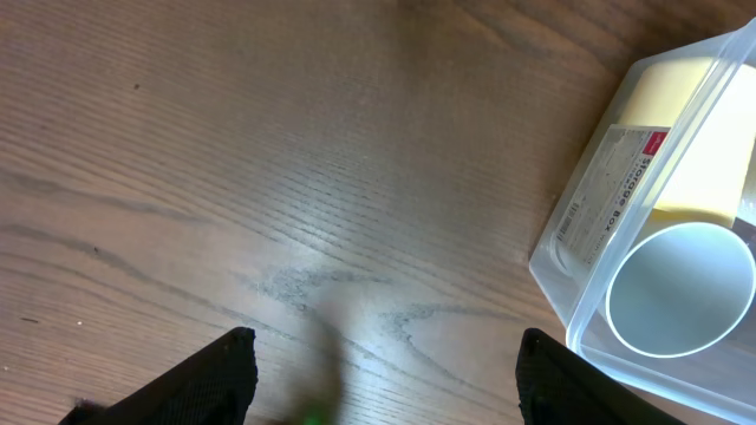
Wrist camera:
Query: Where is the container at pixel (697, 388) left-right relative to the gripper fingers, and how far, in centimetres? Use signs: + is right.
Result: 17.5
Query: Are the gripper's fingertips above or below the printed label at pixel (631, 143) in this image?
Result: below
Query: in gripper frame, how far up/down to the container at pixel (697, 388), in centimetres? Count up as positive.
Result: -10.7
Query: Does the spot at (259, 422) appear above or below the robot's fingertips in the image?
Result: below
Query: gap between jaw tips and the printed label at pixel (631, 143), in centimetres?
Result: 19.3
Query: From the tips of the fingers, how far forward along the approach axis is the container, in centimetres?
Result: 7.5
